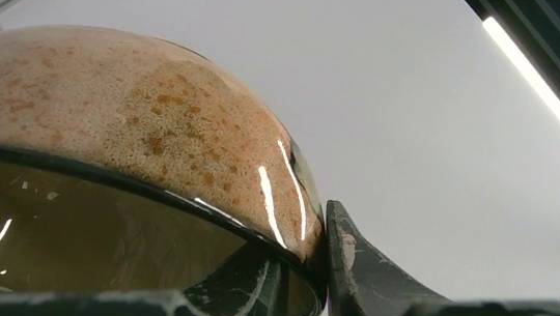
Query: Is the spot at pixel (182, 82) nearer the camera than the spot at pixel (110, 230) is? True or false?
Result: true
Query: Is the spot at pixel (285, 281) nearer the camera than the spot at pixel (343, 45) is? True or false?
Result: true
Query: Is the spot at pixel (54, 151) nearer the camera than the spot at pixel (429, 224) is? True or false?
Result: true
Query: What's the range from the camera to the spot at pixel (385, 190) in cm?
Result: 66
